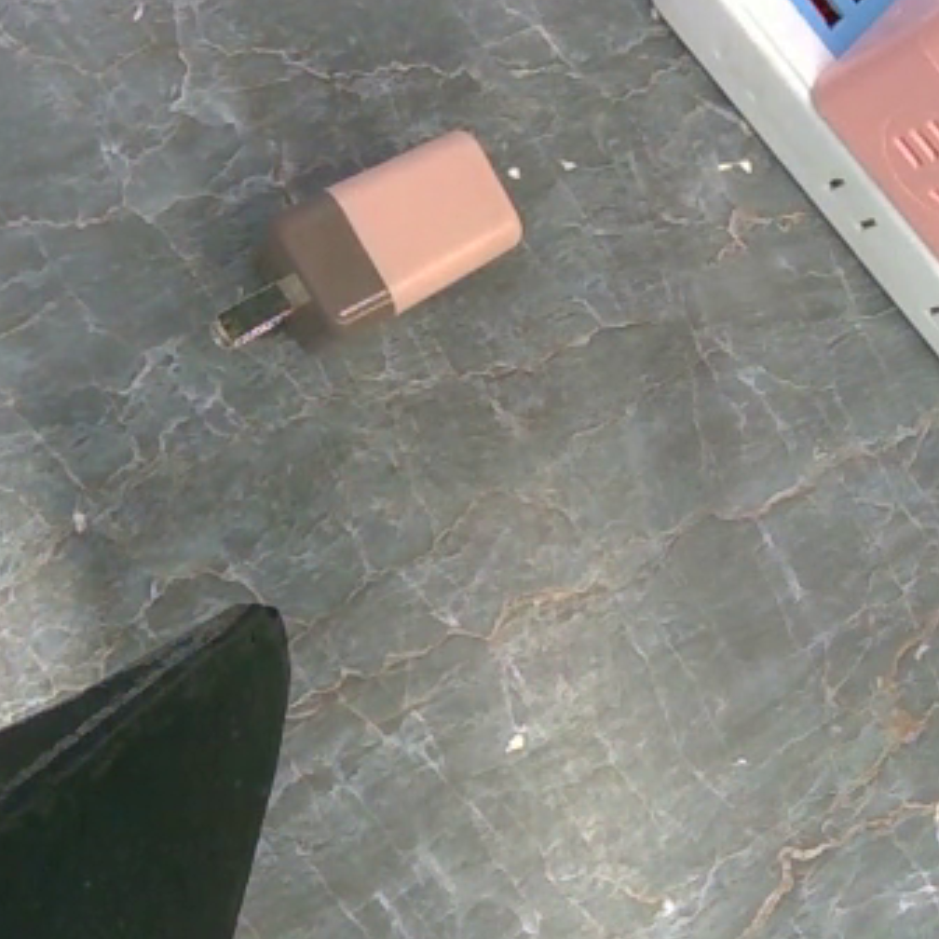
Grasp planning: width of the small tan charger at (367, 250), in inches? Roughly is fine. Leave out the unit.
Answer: 1
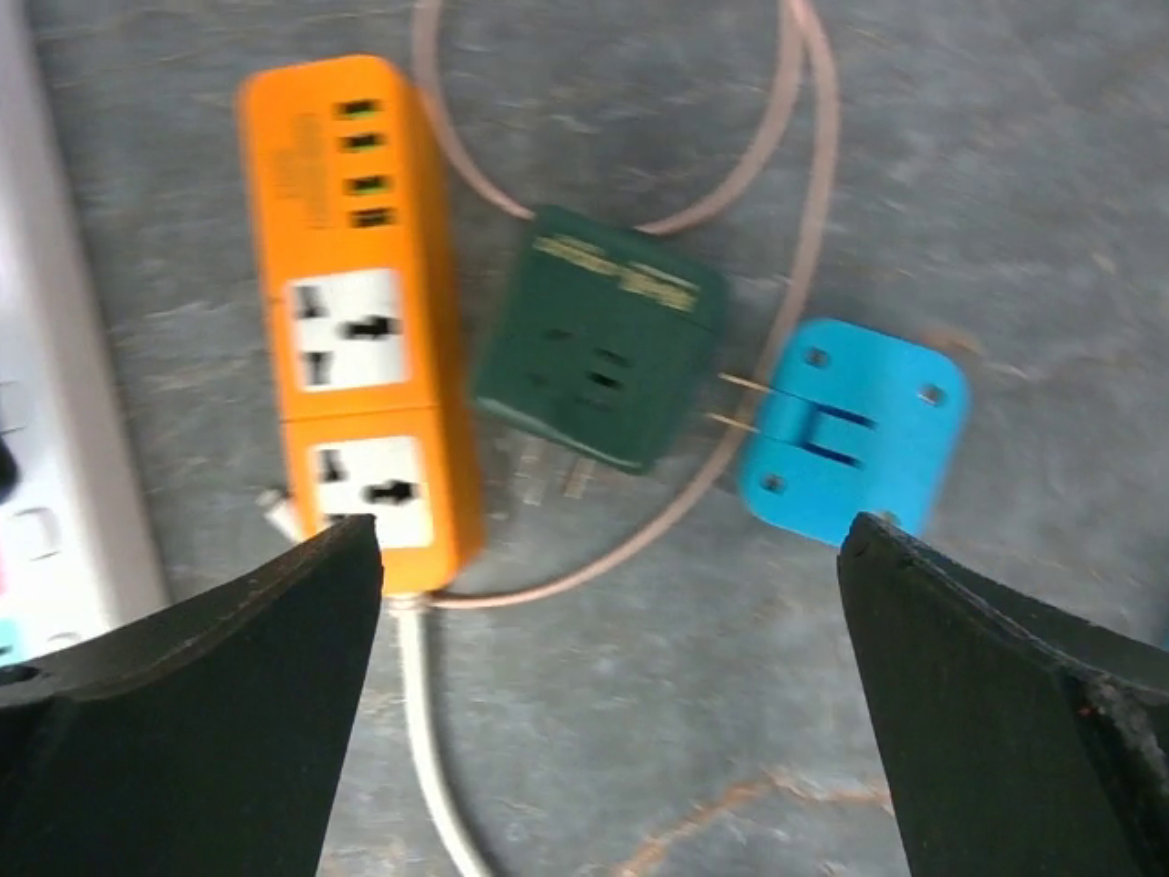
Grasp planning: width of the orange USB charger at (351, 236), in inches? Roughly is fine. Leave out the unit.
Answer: 2
